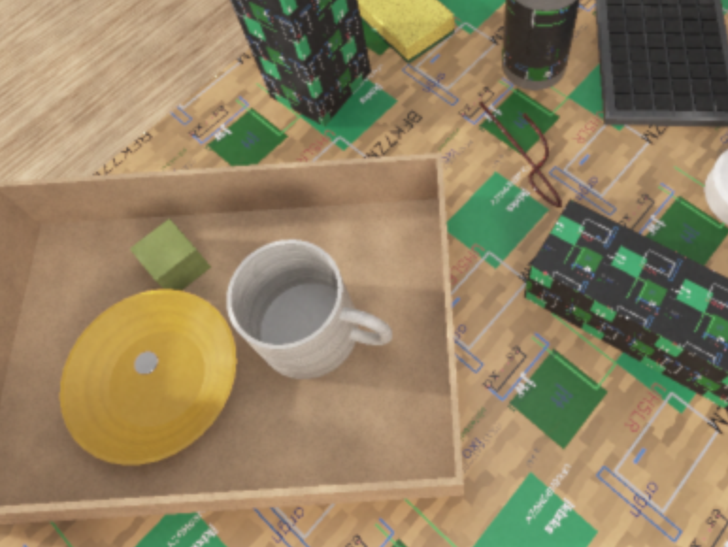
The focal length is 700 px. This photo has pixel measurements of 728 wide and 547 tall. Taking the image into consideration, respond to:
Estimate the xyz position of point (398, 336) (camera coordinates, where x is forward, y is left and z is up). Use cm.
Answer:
(59.9, -3.0, -5.3)

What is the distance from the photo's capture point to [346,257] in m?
0.633

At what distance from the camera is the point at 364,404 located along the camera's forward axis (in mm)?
582

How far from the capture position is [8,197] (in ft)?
2.094

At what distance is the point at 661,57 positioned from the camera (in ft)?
2.147

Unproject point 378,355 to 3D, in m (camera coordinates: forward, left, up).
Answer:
(0.596, -0.013, -0.068)

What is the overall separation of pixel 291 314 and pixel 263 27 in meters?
0.245

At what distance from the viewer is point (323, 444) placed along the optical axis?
1.887ft

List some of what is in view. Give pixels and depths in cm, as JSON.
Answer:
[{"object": "mug", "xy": [295, 308], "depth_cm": 61.7}]

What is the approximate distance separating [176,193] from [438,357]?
0.269m

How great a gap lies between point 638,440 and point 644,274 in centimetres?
13.2

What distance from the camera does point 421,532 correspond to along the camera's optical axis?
0.544 meters

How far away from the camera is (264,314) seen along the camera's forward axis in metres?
0.619

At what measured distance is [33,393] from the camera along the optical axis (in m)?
0.625
